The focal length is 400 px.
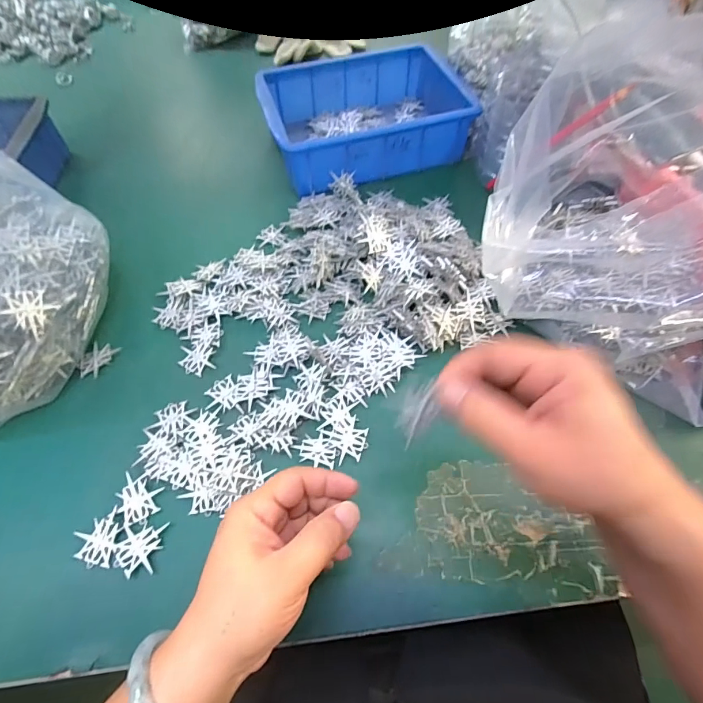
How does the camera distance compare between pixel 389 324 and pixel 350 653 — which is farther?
pixel 389 324

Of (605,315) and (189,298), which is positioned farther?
(189,298)

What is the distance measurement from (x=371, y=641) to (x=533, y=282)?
33.0cm

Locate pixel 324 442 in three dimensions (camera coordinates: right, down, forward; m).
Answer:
(-0.023, 0.075, 0.336)

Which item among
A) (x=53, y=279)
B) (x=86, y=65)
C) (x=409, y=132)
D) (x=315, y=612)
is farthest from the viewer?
(x=86, y=65)

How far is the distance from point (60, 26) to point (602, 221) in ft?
3.016

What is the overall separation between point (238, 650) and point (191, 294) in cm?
31.9

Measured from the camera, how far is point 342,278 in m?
0.422

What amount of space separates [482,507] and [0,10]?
107.7 cm

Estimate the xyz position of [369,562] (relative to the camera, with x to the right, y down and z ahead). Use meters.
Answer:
(0.013, 0.153, 0.294)

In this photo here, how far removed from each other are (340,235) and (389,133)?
13.9cm

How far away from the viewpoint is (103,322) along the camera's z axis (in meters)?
0.402

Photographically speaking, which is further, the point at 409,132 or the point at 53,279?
the point at 409,132

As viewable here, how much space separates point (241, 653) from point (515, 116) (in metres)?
0.591

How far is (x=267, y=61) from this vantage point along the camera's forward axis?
66.8cm

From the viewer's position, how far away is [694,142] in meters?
0.384

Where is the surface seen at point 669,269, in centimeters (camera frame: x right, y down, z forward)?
(28.4, -7.3, 36.1)

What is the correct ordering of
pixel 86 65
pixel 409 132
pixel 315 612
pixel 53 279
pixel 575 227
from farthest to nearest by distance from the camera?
pixel 86 65
pixel 409 132
pixel 575 227
pixel 53 279
pixel 315 612

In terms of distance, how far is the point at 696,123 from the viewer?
39.0 centimetres

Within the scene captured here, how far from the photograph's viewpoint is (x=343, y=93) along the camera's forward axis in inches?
22.00

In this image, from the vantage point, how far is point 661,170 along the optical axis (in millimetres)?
380

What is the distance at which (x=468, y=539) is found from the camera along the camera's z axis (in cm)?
30.0

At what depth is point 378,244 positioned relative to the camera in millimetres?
411
